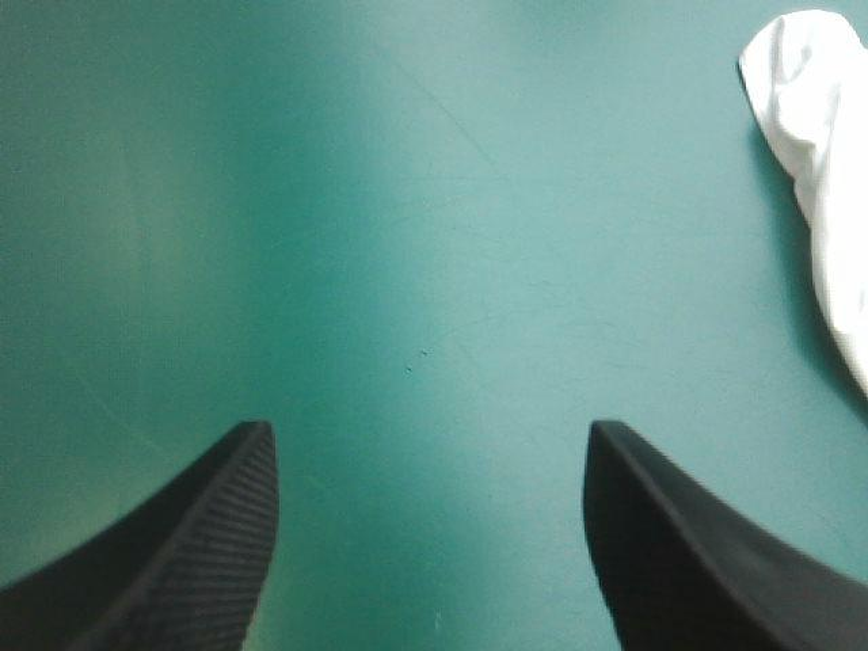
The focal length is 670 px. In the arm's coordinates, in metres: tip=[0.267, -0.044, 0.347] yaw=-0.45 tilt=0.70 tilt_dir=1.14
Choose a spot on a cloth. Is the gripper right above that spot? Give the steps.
Cloth: pixel (803, 67)
Spot straight below the gripper: (445, 508)
Error right in the picture ≈ 0.242 m
Error up in the picture ≈ 0.268 m
Picture right, in the arm's axes = (cos(yaw), sin(yaw)) = (cos(-0.45), sin(-0.45)) = (0.900, -0.435)
Picture up, in the arm's axes = (-sin(yaw), cos(yaw)) = (0.435, 0.900)
Move = error right × picture right + error up × picture up = 0.242 × (0.900, -0.435) + 0.268 × (0.435, 0.900) = (0.334, 0.136) m
Target = tip + move = (0.267, -0.044) + (0.334, 0.136) = (0.601, 0.092) m
Distance to move = √(0.334² + 0.136²) = 0.361 m
Lined up (within 0.02 m)? 0.361 ≥ 0.02, so no
